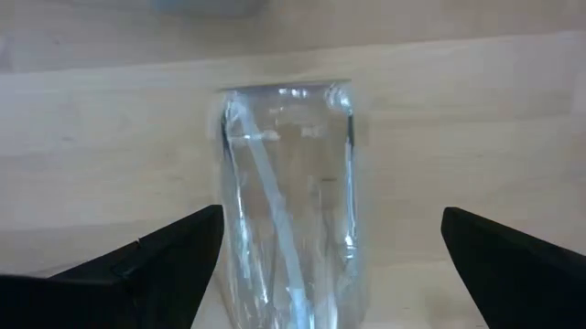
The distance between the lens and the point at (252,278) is 212 millimetres.
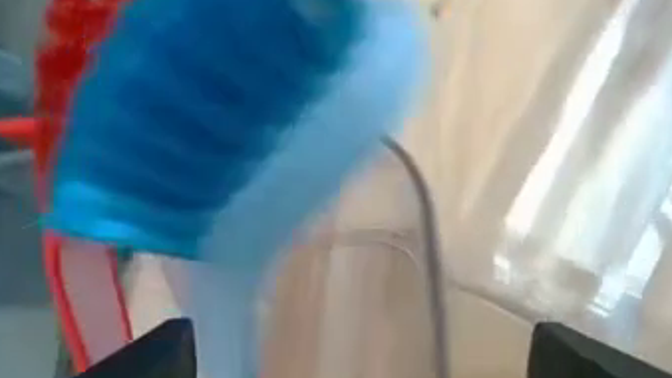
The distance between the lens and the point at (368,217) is 258 millimetres.
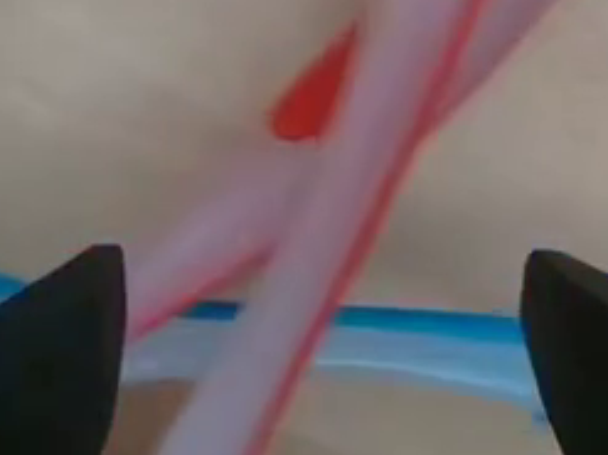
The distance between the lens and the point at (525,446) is 148 millimetres.
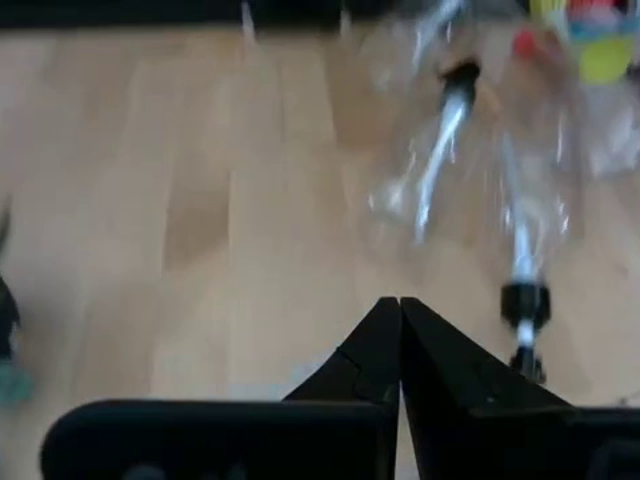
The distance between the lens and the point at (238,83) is 443 millimetres.
